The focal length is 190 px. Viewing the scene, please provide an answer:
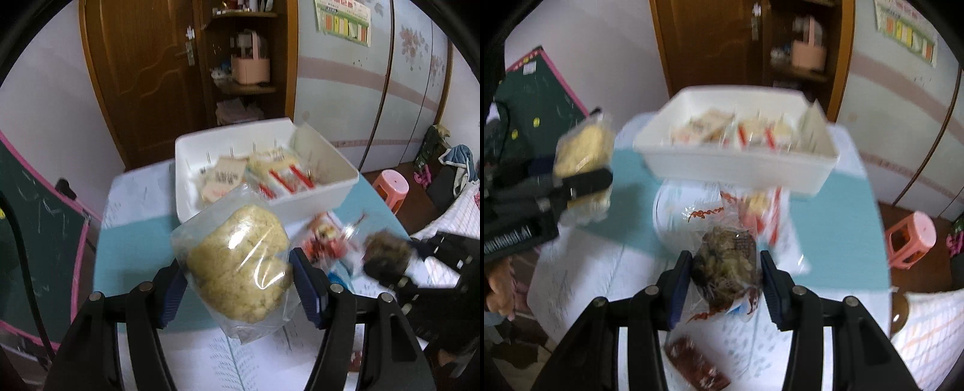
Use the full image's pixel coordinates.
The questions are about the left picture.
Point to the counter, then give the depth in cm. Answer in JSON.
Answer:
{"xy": [132, 240], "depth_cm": 31.5}

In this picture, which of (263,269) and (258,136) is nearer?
(263,269)

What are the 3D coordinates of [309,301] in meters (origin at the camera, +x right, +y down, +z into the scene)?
(0.032, 0.043, 0.070)

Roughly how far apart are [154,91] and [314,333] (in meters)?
1.554

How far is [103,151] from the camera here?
3.589 ft

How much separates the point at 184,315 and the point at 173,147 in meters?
1.521

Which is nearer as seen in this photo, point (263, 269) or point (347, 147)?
point (263, 269)

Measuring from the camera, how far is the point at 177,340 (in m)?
0.201

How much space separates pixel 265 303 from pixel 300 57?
946 mm

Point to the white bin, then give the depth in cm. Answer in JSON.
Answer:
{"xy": [324, 196], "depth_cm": 27.5}

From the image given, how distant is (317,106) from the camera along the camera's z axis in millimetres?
843

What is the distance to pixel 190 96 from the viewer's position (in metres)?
1.211

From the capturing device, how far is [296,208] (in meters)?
0.283

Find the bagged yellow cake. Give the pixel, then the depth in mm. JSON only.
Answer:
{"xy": [240, 268], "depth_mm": 80}

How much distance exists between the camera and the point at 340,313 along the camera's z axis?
0.175ft

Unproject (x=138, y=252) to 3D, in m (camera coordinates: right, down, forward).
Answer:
(-0.187, 0.089, 0.300)

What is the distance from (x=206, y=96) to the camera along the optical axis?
121.8cm

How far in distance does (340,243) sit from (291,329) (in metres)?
0.141

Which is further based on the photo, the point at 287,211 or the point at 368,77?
the point at 368,77

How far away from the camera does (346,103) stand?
0.844 m
